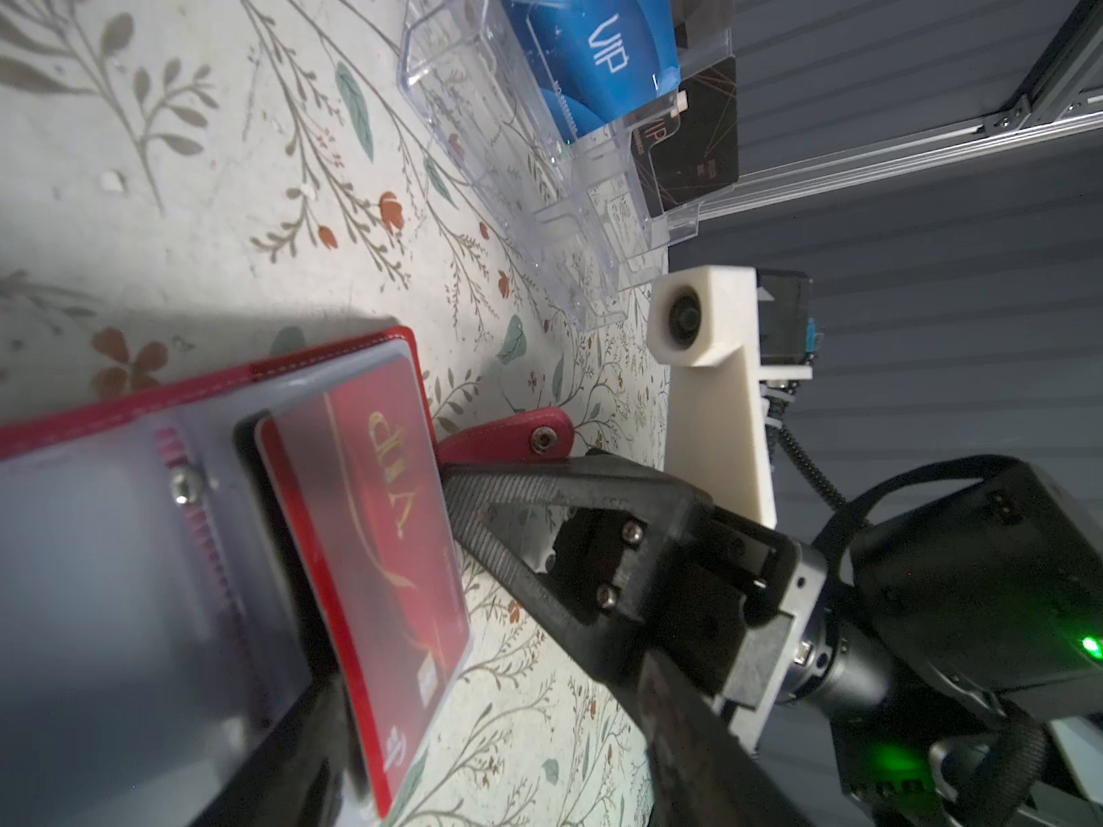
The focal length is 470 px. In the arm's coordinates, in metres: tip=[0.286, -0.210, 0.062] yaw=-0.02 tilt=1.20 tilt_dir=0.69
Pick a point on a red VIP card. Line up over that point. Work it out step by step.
Red VIP card: at (345, 449)
Spot straight below the gripper: (394, 658)
Error right in the picture ≈ -0.018 m
Error up in the picture ≈ 0.044 m
Picture right, in the arm's axes = (cos(yaw), sin(yaw)) = (cos(-0.02), sin(-0.02)) = (1.000, -0.020)
Picture up, in the arm's axes = (-sin(yaw), cos(yaw)) = (0.020, 1.000)
Move = error right × picture right + error up × picture up = -0.018 × (1.000, -0.020) + 0.044 × (0.020, 1.000) = (-0.017, 0.044) m
New position = tip + move = (0.286, -0.210) + (-0.017, 0.044) = (0.269, -0.166) m
Length of the move = √((-0.017)² + 0.044²) = 0.047 m
Lined up before moving (within 0.02 m)? 0.047 ≥ 0.02, so no
